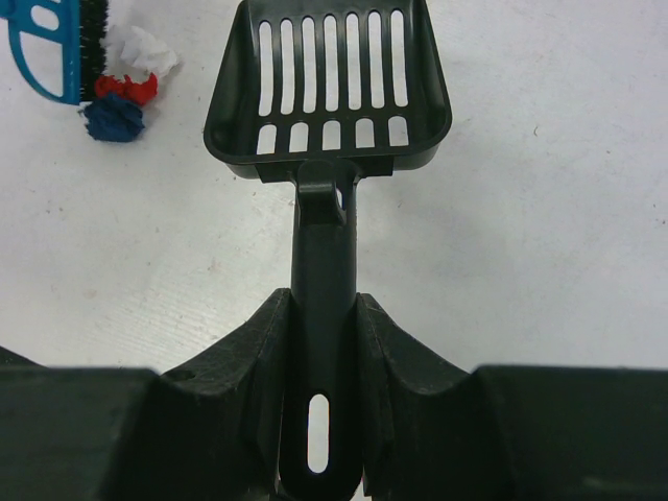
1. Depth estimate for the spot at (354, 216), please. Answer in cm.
14.5 centimeters.
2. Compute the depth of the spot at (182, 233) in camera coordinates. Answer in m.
0.321 meters.
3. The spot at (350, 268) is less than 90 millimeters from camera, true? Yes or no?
No.
